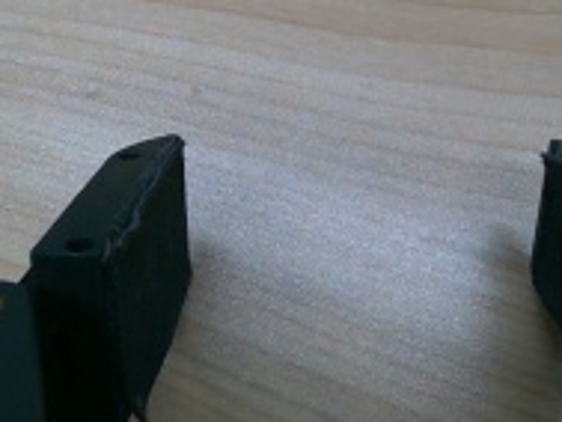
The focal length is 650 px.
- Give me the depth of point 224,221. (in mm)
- roughly 112 millimetres
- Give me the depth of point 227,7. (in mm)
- roughly 133 millimetres
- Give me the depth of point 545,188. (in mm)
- roughly 88 millimetres
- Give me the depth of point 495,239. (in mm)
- roughly 109 millimetres
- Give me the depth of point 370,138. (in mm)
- roughly 118 millimetres
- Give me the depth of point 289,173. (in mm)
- roughly 116 millimetres
